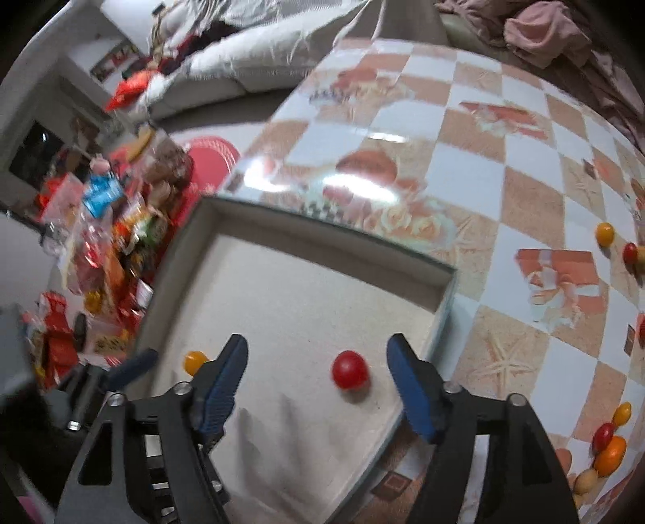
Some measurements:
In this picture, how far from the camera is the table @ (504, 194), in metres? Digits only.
0.147

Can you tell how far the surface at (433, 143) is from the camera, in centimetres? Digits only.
17.9

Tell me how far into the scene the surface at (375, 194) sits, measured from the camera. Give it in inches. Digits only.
7.2

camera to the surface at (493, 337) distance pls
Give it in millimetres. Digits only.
126

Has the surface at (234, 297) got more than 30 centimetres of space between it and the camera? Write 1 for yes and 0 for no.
0

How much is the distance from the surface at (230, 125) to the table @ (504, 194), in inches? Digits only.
59.7

